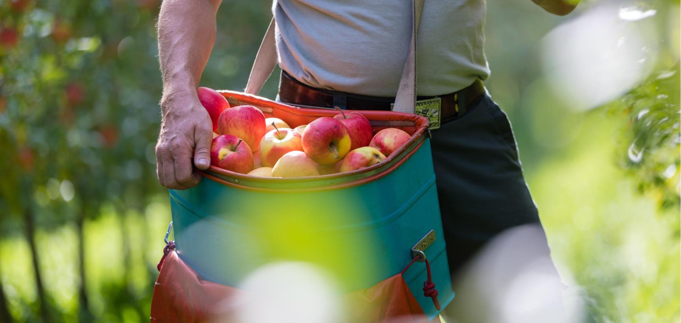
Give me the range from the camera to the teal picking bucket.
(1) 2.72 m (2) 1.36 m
(2) 1.36 m
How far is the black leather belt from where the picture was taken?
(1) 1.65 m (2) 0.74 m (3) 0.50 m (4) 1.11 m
(1) 1.65 m
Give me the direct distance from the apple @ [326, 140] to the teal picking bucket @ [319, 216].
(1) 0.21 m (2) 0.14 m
(2) 0.14 m
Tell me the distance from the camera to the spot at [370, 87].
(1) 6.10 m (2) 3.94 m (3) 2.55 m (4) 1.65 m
(4) 1.65 m
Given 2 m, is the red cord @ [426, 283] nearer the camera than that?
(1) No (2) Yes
(2) Yes
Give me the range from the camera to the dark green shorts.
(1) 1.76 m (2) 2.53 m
(1) 1.76 m
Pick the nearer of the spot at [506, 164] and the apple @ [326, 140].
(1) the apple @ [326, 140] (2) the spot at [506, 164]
(1) the apple @ [326, 140]
